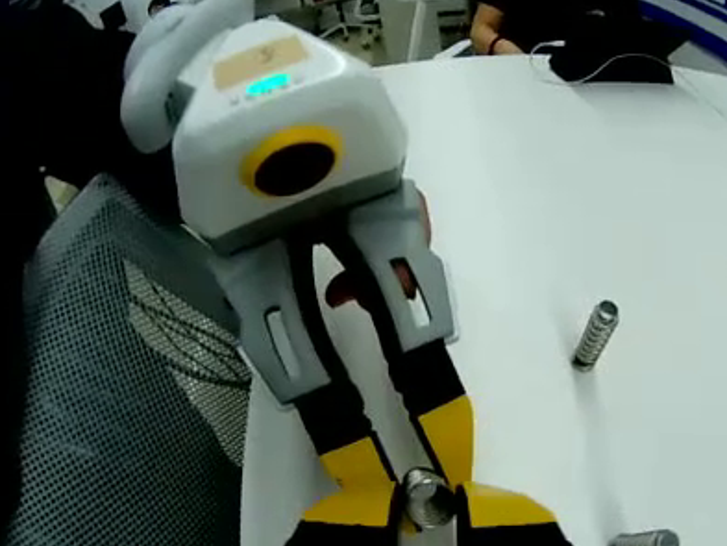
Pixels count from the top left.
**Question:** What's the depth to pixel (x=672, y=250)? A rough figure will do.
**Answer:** Approx. 10 inches

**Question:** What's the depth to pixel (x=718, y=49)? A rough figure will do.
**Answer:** Approx. 56 inches

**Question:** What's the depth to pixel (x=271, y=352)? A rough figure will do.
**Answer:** Approx. 5 inches

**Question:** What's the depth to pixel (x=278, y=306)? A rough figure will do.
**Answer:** Approx. 5 inches

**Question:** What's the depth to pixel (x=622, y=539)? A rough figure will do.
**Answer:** Approx. 5 inches

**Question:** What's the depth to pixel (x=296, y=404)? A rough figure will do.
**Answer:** Approx. 5 inches

